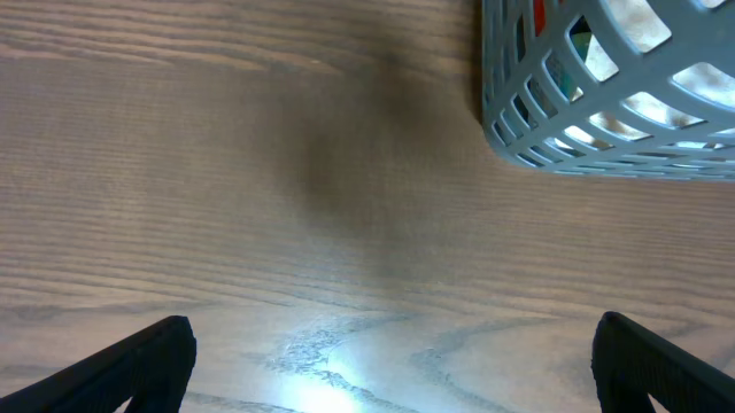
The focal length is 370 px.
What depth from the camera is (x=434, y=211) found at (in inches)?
11.27

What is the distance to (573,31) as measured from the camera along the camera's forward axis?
5.35 inches

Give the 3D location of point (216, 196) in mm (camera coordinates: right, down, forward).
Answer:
(-117, -8, 282)

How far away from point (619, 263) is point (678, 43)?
0.769 ft

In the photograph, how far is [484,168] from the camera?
0.291m

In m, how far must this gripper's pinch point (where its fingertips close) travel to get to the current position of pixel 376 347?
0.191

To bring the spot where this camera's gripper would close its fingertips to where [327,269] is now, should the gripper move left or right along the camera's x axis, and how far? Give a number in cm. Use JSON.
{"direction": "left", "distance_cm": 3.1}

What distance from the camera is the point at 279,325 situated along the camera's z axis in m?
0.273

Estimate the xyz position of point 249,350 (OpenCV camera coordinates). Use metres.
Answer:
(-0.088, 0.104, 0.270)

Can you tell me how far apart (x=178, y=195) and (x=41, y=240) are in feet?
0.343

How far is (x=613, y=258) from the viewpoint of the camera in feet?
0.937

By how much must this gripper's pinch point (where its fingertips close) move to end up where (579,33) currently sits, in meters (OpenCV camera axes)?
(0.078, -0.098, 0.041)

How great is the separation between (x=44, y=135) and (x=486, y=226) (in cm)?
34.7

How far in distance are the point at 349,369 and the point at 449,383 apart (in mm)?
74

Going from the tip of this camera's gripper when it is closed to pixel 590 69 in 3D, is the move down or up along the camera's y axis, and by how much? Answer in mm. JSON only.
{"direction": "up", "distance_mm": 84}

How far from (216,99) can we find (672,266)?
378 mm

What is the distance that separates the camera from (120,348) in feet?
0.227

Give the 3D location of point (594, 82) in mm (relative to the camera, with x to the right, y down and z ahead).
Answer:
(82, -46, 135)

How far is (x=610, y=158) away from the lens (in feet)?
0.630

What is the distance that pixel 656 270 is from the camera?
285 millimetres

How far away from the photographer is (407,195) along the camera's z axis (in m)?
0.287

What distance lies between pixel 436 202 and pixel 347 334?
0.119 metres
